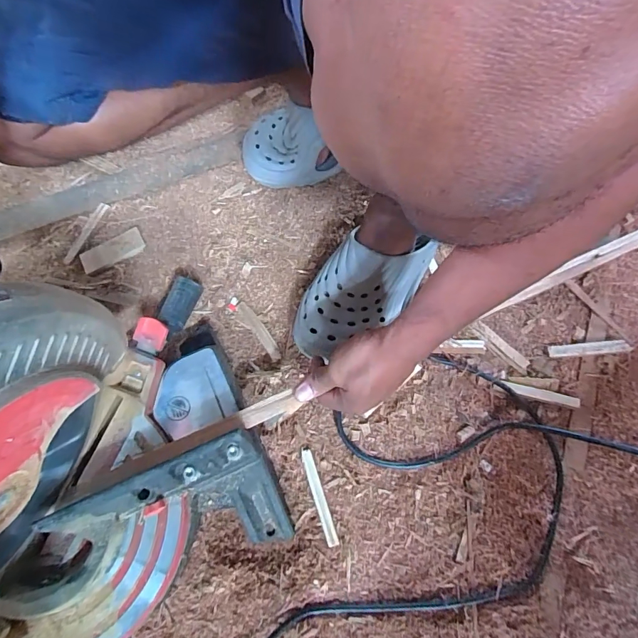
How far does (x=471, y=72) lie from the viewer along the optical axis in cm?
10.0

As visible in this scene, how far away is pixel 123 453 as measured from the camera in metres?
0.439

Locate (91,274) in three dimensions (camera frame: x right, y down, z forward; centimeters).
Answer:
(-32.0, -6.3, 56.9)

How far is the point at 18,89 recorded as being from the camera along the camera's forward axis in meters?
0.372

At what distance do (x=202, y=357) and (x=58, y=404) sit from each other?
0.184 m

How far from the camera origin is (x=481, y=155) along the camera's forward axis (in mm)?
118

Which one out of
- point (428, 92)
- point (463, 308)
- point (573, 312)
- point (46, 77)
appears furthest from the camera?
point (573, 312)

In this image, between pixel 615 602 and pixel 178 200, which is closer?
pixel 615 602

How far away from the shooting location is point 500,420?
0.526 meters

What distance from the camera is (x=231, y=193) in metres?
0.628

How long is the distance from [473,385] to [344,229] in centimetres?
28.6

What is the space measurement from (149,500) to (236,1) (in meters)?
0.472

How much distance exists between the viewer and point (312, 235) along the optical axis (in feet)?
1.976

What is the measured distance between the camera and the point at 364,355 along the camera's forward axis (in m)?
0.389

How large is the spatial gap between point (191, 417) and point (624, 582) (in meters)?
0.526

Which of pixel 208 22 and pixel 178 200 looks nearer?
pixel 208 22

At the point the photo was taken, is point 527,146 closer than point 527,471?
Yes

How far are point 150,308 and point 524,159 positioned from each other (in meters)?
0.533

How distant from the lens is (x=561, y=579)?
1.511 feet

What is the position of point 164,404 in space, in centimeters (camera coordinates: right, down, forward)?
(-17.5, 9.6, 45.8)

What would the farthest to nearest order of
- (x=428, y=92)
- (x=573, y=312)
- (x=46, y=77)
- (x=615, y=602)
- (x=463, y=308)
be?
(x=573, y=312), (x=615, y=602), (x=46, y=77), (x=463, y=308), (x=428, y=92)

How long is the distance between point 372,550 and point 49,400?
1.242 ft

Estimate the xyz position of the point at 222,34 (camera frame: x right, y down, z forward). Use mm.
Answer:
(-90, -266, 378)
